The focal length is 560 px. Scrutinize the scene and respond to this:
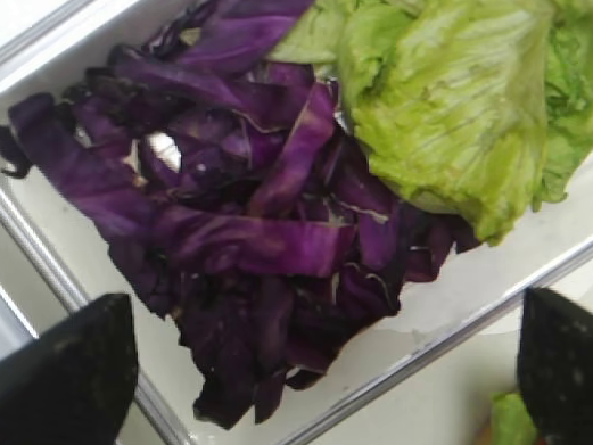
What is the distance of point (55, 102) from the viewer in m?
0.176

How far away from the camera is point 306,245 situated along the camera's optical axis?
0.178 metres

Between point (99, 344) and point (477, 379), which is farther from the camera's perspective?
point (477, 379)

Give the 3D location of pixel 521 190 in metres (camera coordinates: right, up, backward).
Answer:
(0.070, 0.010, -0.170)

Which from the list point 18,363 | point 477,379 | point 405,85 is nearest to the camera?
point 18,363

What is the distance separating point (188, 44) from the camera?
0.178 meters

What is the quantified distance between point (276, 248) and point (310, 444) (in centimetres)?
8.4

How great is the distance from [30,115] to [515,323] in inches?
7.01

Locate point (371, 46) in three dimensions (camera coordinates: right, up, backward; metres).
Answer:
(0.023, 0.055, -0.172)

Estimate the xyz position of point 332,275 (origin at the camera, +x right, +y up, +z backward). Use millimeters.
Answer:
(12, -18, -185)

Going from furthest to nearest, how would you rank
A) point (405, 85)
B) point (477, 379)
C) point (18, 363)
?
point (477, 379) > point (405, 85) > point (18, 363)

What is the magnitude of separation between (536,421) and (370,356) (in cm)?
9.8

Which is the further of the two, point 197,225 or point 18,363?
point 197,225

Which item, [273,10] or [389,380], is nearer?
[273,10]

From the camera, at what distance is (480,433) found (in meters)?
0.211

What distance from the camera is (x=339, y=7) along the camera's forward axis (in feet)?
0.581

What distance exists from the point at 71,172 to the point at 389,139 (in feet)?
0.329

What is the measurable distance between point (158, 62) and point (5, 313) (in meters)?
0.110

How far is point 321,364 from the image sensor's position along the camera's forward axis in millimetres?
179

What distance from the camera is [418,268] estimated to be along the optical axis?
19.3cm

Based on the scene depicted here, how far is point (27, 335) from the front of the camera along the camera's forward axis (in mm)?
190

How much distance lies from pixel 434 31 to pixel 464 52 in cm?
1.4

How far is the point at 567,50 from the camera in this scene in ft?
0.562
